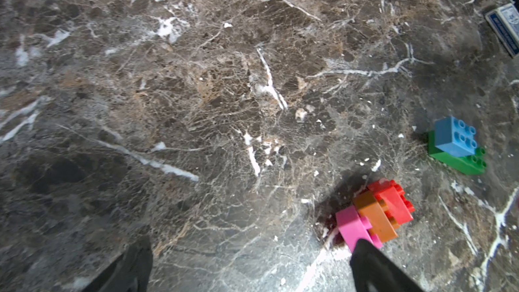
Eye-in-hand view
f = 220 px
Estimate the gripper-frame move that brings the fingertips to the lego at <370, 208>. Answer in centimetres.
10.9 centimetres right; 6.3 centimetres down; 8.1 centimetres forward.
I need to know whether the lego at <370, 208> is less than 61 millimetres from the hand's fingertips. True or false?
False.
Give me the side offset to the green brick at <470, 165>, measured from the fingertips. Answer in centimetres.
26.9 centimetres right.
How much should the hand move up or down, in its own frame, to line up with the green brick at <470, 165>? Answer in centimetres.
7.6 centimetres down.
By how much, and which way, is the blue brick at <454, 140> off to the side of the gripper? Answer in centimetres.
22.8 centimetres right.
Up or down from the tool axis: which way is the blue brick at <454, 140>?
Down.
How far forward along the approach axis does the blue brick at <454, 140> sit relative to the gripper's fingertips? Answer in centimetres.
14.7 centimetres.
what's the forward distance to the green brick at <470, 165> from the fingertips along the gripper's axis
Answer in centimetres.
15.5 centimetres.
